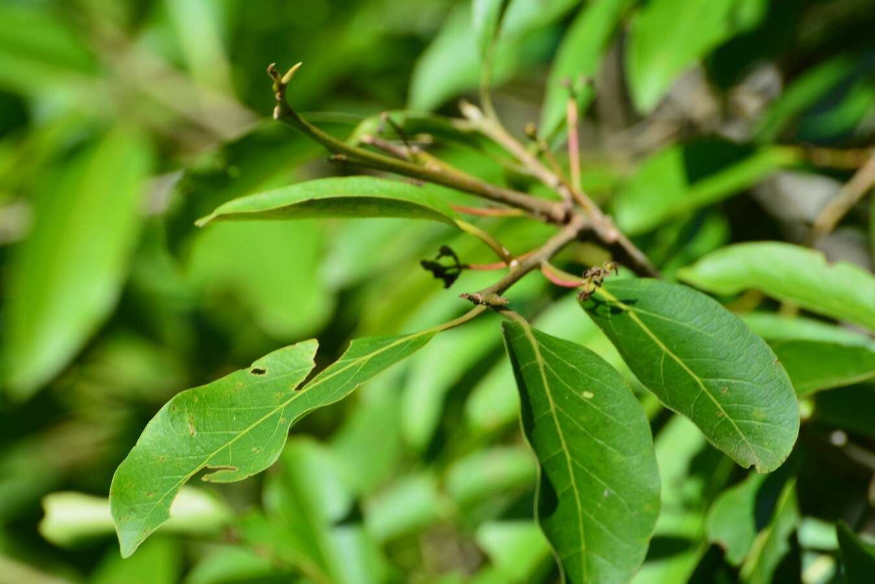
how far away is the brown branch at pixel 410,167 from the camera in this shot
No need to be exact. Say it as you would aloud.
Thirty-one centimetres
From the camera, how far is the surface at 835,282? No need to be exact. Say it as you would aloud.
Thirty-three centimetres
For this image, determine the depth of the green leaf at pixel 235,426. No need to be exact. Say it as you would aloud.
Twenty-eight centimetres
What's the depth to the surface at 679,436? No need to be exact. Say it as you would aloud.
Thirty-nine centimetres
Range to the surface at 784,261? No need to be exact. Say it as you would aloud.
Thirty-four centimetres
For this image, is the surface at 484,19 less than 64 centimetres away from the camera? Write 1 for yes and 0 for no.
1
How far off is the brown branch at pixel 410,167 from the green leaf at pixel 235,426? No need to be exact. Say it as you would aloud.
Seven centimetres
